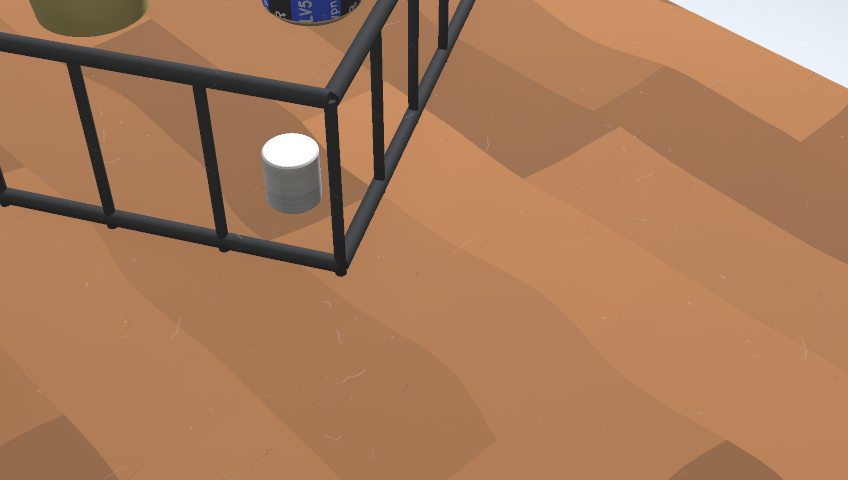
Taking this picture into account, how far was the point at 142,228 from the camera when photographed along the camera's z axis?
18.16 inches

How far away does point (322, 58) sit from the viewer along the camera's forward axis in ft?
1.839

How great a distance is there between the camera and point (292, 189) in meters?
0.466

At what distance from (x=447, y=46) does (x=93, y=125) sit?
0.190 metres

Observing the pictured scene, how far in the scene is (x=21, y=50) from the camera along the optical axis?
413 mm

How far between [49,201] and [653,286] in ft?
0.817

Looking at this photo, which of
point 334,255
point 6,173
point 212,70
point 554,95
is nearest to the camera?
point 212,70

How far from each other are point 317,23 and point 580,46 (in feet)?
0.439

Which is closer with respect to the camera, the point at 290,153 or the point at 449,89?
the point at 290,153

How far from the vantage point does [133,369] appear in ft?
1.357

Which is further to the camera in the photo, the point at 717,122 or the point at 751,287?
the point at 717,122

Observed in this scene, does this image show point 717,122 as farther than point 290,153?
Yes

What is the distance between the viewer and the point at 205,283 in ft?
1.463

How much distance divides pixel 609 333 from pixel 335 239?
110 mm

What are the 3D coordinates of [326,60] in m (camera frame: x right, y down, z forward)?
(-0.048, -0.089, 0.559)

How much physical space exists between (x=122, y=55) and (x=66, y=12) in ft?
0.579

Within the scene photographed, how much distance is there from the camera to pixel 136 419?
0.397 meters

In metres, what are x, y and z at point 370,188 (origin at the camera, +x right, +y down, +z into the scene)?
(-0.023, -0.022, 0.477)

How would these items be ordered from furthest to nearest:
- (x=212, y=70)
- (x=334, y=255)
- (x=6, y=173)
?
(x=6, y=173), (x=334, y=255), (x=212, y=70)

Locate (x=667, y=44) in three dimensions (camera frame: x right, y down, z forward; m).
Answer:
(0.123, -0.099, 0.571)

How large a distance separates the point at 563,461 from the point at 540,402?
0.086 feet

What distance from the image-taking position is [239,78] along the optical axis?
15.61 inches

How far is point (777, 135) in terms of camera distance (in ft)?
1.697
